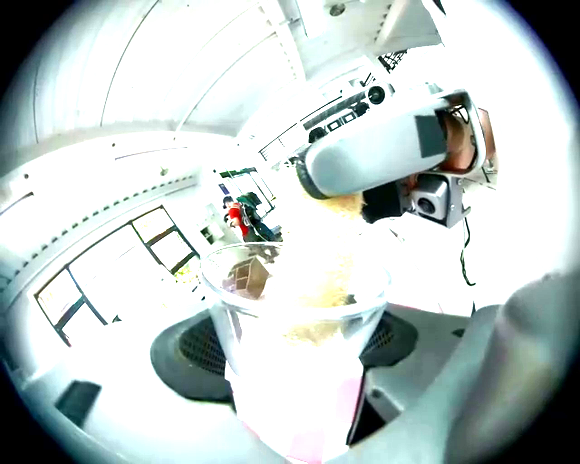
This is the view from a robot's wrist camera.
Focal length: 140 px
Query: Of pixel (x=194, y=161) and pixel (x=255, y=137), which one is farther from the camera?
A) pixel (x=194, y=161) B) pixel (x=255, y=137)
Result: B
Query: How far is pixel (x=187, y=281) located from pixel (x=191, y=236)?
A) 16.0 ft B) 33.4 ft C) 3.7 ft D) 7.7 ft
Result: C
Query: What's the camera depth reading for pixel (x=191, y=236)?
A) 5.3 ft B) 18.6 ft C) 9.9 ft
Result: C
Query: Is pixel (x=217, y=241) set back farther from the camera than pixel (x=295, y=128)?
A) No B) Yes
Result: A
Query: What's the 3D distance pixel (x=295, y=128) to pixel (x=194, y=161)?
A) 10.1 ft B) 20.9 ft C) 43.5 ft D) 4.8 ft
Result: B
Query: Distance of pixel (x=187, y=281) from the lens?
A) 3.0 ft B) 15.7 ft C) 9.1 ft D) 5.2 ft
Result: C
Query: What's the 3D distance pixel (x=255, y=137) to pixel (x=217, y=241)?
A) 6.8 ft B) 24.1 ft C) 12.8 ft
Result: B
